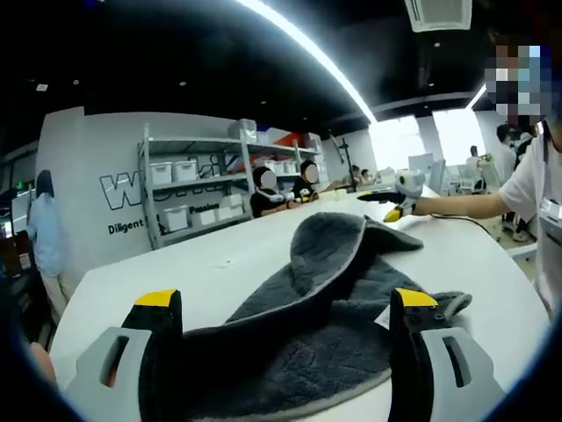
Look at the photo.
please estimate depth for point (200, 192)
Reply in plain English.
It's 273.8 centimetres away.
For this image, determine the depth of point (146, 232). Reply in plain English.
I'd say 197.7 centimetres.
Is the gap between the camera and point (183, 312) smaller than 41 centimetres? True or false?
True
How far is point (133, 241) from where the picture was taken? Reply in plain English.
It's roughly 181.2 centimetres from the lens.
